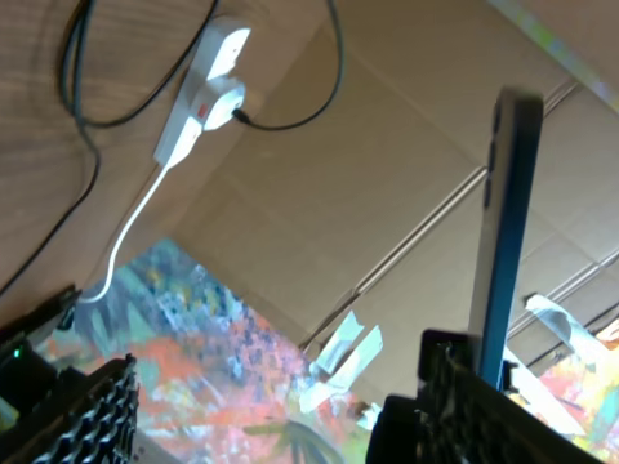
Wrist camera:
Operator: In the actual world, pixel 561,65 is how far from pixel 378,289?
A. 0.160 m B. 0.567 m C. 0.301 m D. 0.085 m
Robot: B
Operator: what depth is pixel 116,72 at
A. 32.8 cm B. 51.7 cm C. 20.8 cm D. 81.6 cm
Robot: A
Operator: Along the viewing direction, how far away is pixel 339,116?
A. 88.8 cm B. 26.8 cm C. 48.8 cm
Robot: A
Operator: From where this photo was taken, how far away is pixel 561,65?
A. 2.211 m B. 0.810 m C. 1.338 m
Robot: B
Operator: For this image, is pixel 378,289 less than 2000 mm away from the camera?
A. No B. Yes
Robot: B
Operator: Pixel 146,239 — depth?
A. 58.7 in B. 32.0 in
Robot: B
